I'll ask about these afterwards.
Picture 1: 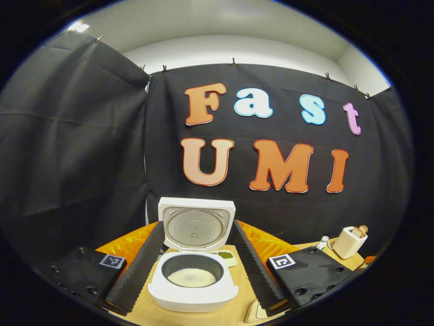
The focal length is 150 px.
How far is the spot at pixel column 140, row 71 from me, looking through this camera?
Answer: It's 786 millimeters away.
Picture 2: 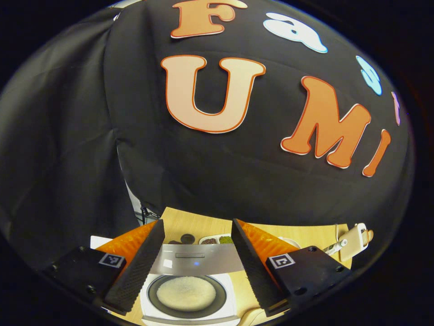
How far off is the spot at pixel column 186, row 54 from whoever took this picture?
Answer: Estimated at 319 millimeters.
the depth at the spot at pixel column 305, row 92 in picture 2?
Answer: Roughly 332 millimeters from the viewpoint.
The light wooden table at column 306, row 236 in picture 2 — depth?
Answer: The depth is 540 millimeters.
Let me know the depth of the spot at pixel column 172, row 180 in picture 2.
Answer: I'd estimate 709 millimeters.
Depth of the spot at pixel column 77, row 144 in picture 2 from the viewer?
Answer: Approximately 351 millimeters.
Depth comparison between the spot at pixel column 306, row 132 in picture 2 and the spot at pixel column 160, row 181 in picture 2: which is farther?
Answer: The spot at pixel column 160, row 181 in picture 2.
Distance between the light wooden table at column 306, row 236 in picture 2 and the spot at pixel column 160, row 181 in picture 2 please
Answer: Looks like 847 millimeters.
